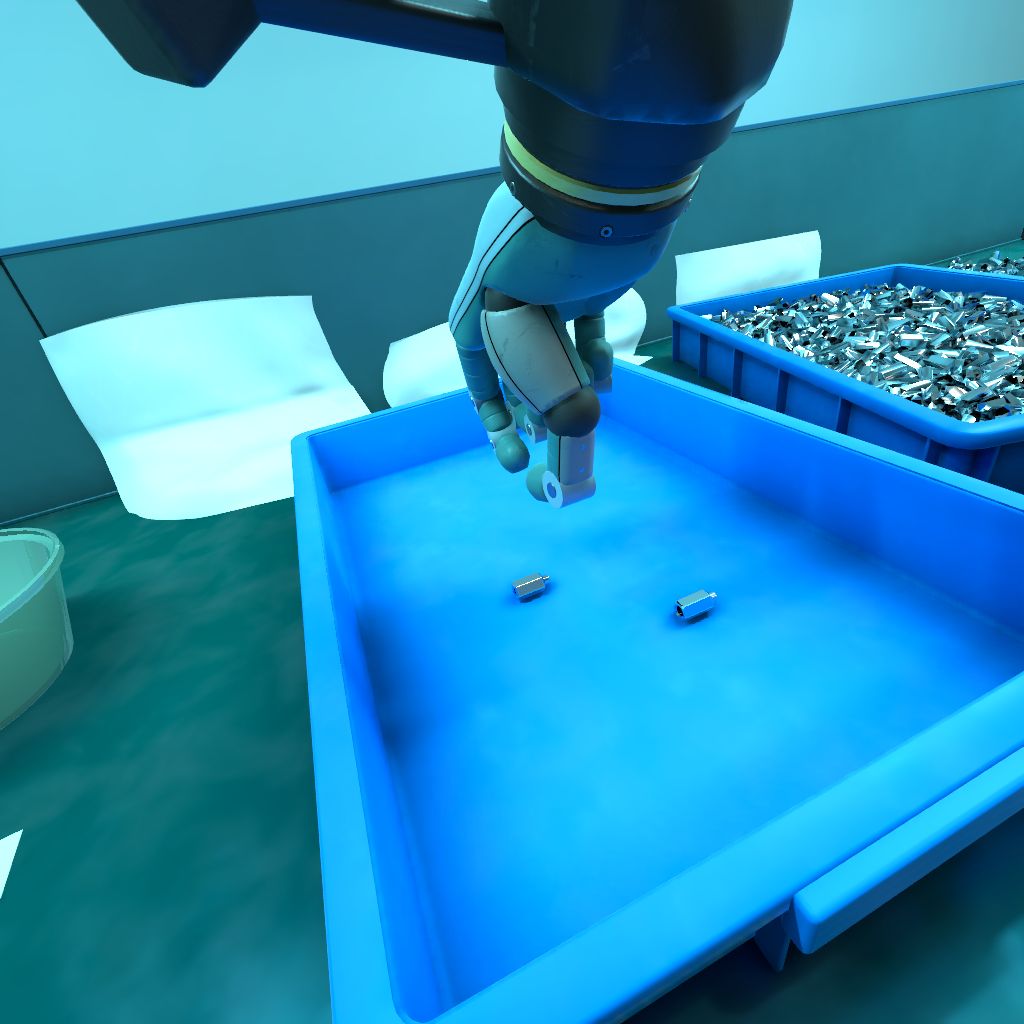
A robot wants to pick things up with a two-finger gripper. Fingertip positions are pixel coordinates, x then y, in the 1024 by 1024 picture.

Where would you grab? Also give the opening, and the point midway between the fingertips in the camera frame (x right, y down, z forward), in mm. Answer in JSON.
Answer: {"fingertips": [[504, 568], [564, 615]], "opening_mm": 57, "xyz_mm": [12, 45, 296]}

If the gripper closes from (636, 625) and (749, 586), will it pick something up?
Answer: Yes

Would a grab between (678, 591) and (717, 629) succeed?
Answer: Yes

